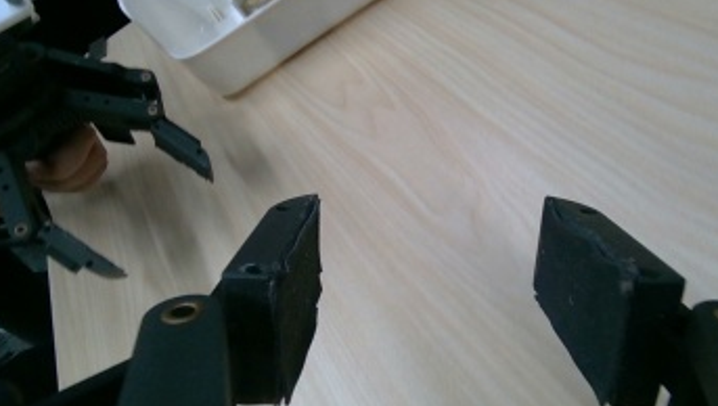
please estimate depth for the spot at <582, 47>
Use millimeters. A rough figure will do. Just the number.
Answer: 253
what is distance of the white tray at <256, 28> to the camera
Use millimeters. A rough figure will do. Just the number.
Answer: 321
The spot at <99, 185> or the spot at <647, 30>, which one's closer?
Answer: spot at <647, 30>
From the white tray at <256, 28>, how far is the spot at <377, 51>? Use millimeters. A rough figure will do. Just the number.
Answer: 87
